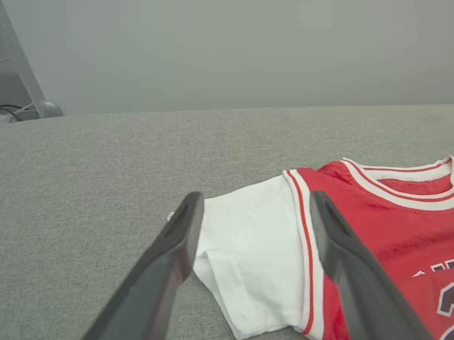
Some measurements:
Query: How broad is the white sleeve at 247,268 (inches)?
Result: About 3.5 in, judging by the image.
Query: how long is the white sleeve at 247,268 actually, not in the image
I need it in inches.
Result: About 4.9 in, I think.
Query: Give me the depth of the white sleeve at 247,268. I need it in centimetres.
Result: It's about 20.7 cm away.
